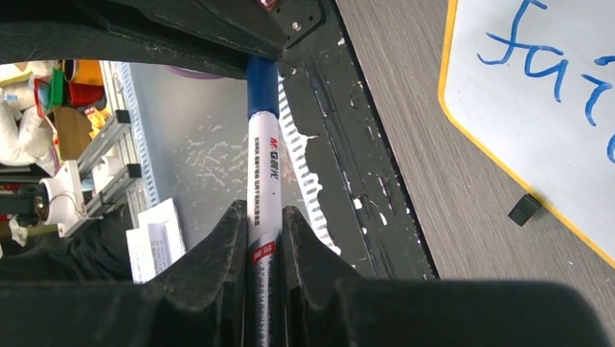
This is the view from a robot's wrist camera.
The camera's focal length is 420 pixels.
Q1. In this picture, how far from the camera is the point at (82, 130)?
1: 5.526 meters
2: 2.684 meters
A1. 2

Q2. What's the as-the-crow-flies distance from the point at (23, 133) to the point at (398, 226)?
1: 3.151 meters
2: 6.129 meters
A2. 1

Q3. What is the distance between the point at (115, 90) and the point at (82, 130), measured point to point?
1: 2.156 meters
2: 3.632 meters
3: 6.118 meters
4: 10.308 meters
A3. 1

Q4. How far into the scene is the point at (115, 90), counting from the camera?
1: 0.843 meters
2: 0.578 meters
A4. 1

Q5. distance from camera to the point at (398, 226)?
1: 0.426 meters
2: 0.289 meters
A5. 1

